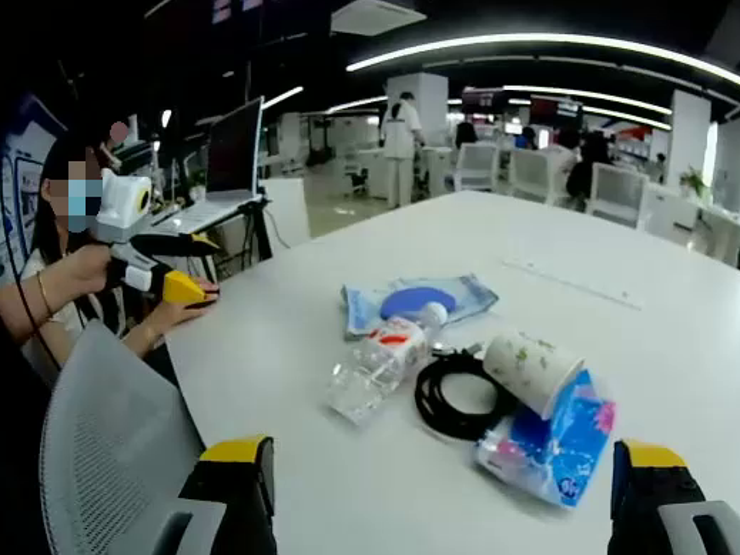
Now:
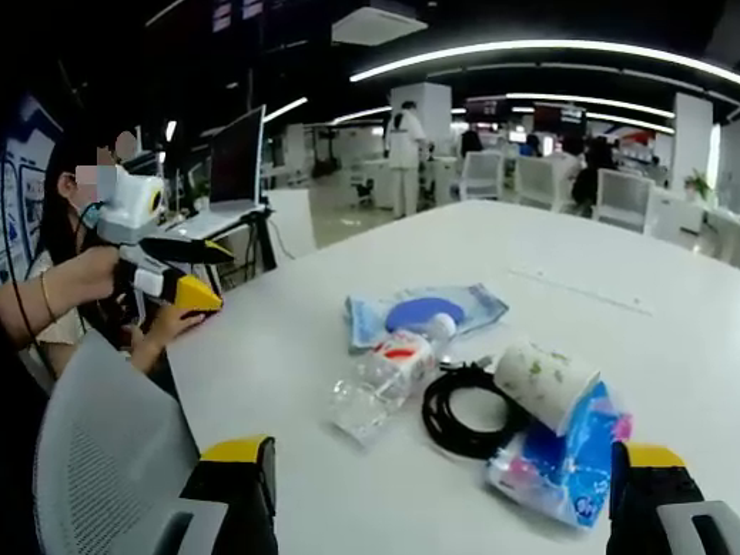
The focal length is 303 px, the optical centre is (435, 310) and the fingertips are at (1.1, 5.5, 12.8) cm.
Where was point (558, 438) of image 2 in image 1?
[543, 422]
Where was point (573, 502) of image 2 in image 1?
[557, 483]
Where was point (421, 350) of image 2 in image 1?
[414, 337]
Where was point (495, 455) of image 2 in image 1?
[483, 437]
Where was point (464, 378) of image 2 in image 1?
[454, 364]
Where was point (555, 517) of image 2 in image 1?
[539, 496]
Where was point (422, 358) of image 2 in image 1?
[415, 345]
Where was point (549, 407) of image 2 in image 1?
[535, 392]
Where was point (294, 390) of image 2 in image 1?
[291, 376]
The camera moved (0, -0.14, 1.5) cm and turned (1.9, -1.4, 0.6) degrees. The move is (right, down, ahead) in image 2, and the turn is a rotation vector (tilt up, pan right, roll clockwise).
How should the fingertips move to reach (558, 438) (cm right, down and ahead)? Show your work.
Same point in image 1: (543, 422)
Lens distortion: too large to triangulate
Depth ~ 23.2 cm
Right of the camera ~ 10.7 cm
Down from the camera ~ 11.3 cm
Offset = (right, down, depth) - fingertips = (10.7, 11.3, 23.2) - (1.1, 5.5, 12.8) = (9.6, 5.8, 10.4) cm
Between the fingers? no
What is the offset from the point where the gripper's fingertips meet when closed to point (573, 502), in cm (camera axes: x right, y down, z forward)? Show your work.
Same point in image 1: (557, 483)
Lens distortion: too large to triangulate
Depth ~ 18.5 cm
Right of the camera ~ 10.9 cm
Down from the camera ~ 15.3 cm
Offset = (right, down, depth) - fingertips = (10.9, 15.3, 18.5) - (1.1, 5.5, 12.8) = (9.8, 9.8, 5.7) cm
Between the fingers? no
